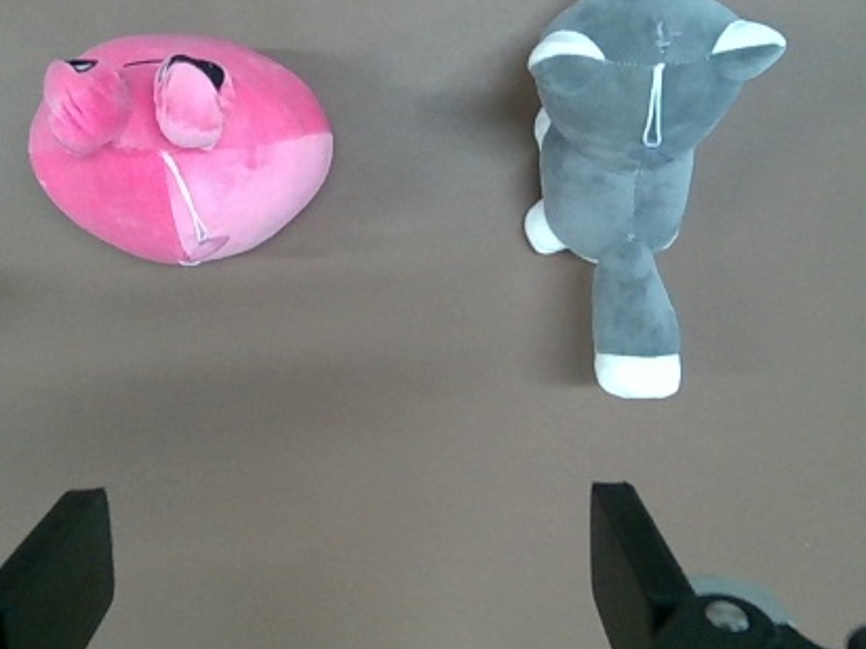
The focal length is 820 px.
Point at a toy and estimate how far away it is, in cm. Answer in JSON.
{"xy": [182, 146], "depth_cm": 43.7}
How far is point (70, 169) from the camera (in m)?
0.480
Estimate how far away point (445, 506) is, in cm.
63.0
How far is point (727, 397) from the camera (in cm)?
62.0
